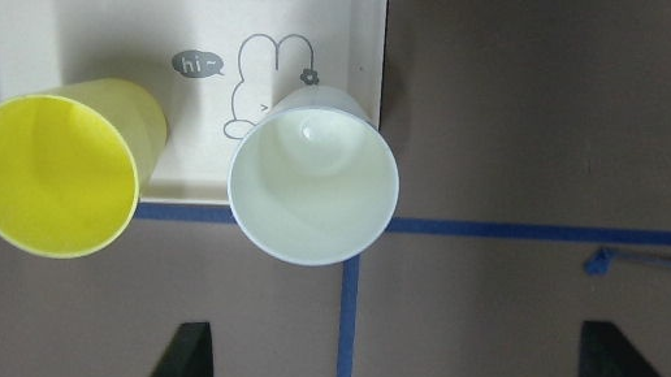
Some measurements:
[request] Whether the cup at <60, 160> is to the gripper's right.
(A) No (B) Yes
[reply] (A)
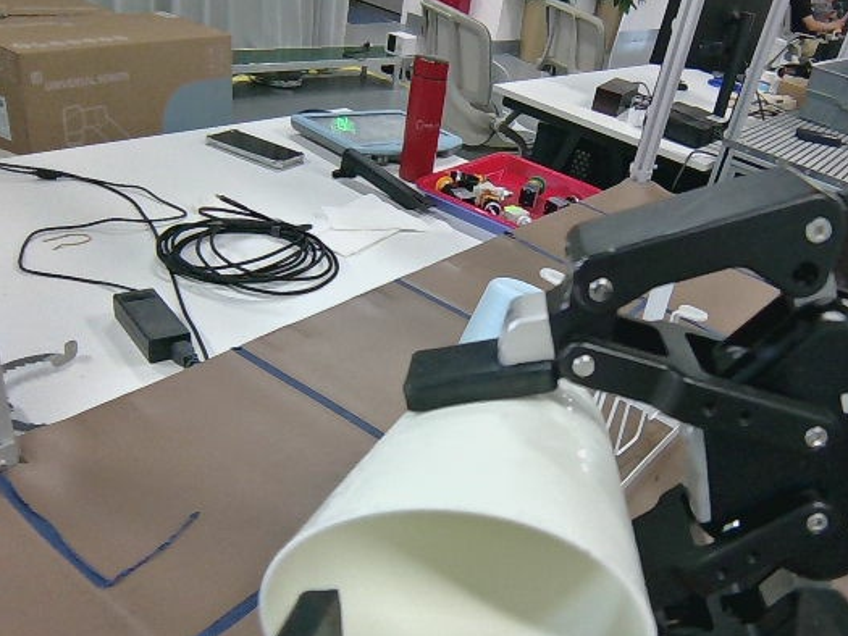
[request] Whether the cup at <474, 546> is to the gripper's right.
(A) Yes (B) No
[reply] (B)
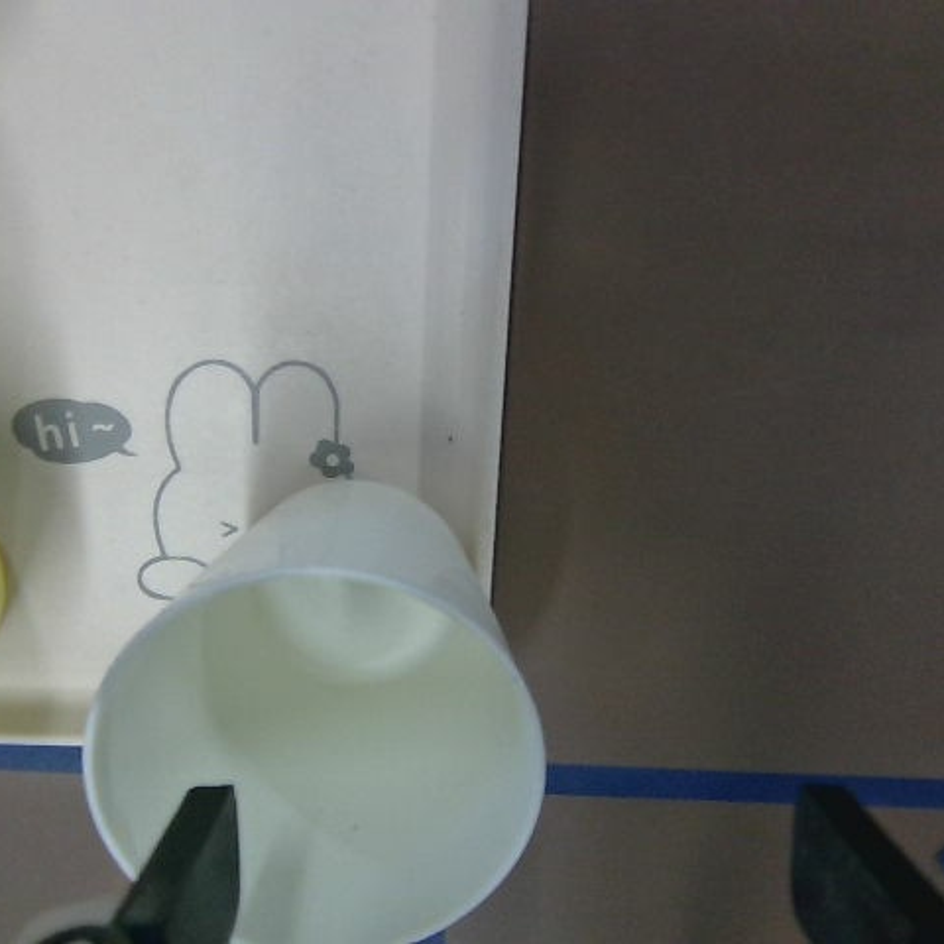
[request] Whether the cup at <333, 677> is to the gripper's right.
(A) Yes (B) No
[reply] (B)
